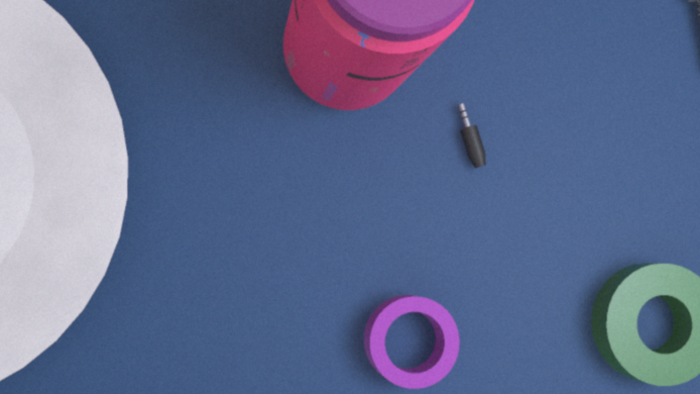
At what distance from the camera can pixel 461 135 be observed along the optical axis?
46.0 centimetres

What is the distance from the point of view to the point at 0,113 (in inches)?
16.53

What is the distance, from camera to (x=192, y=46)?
0.441 metres

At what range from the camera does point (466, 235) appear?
1.496ft

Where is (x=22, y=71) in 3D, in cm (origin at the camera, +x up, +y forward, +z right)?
(6.5, 41.8, -16.8)

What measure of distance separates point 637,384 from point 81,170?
0.325 meters

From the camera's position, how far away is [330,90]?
0.406 metres

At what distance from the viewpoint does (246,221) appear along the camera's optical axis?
439mm

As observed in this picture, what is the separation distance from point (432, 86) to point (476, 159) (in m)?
0.048

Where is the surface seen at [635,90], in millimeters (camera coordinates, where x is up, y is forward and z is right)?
(61, 477, 164)

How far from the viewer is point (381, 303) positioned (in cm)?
44.6

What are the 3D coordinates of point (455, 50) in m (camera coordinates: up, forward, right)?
(0.082, 0.463, 0.059)

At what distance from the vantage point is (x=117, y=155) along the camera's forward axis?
1.360ft

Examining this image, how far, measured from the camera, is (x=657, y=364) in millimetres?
447

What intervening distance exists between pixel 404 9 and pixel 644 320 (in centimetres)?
26.0
